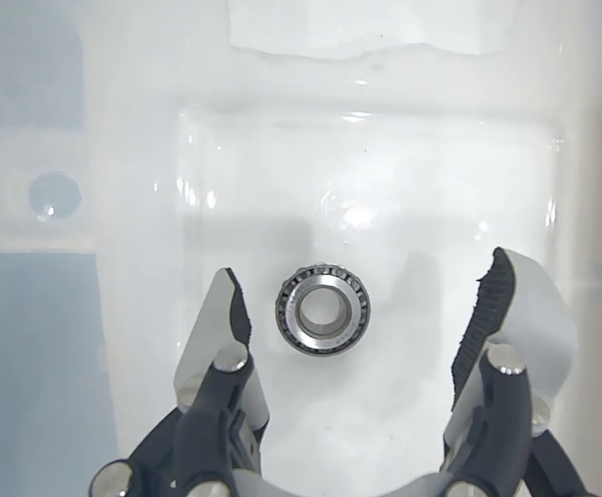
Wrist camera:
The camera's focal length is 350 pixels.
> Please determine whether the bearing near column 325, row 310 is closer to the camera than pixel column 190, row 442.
no
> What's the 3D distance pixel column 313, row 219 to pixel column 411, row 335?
6.9 cm
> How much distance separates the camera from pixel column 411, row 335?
15.5 cm
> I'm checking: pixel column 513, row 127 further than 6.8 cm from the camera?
yes
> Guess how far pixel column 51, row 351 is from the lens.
16.4 cm
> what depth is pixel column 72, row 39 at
15.6 cm
